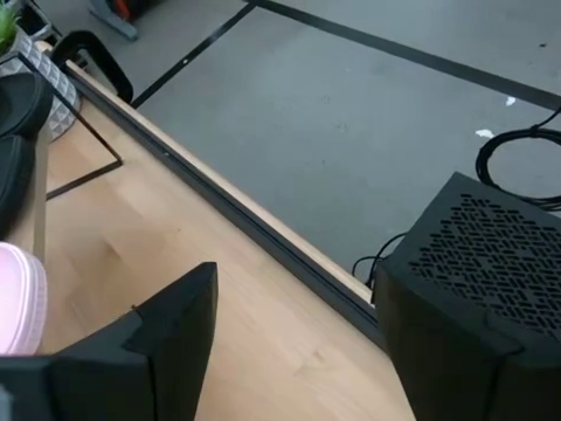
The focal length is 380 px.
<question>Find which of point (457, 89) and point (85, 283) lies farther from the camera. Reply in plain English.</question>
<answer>Of point (457, 89) and point (85, 283), the more distant from the viewpoint is point (457, 89).</answer>
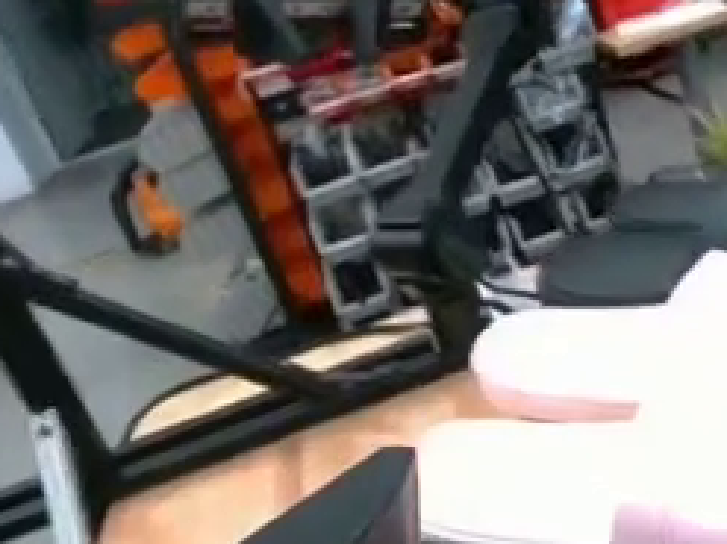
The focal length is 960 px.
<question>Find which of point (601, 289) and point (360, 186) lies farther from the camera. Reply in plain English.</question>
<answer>Of point (601, 289) and point (360, 186), the more distant from the viewpoint is point (360, 186).</answer>
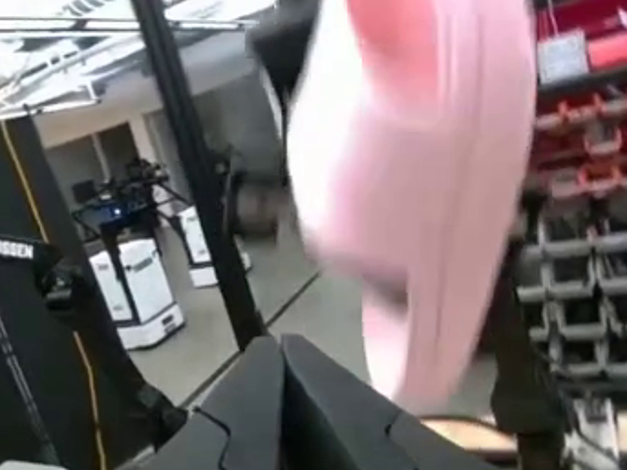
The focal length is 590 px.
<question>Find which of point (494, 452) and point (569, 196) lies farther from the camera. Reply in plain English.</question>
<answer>Of point (494, 452) and point (569, 196), the more distant from the viewpoint is point (569, 196).</answer>
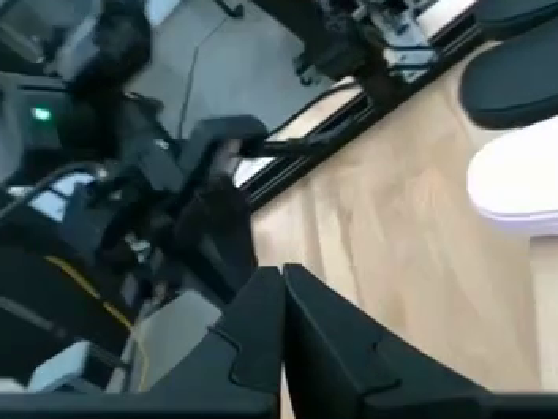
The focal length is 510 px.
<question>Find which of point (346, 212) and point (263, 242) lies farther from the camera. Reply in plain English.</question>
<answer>Of point (346, 212) and point (263, 242), the more distant from the viewpoint is point (263, 242).</answer>
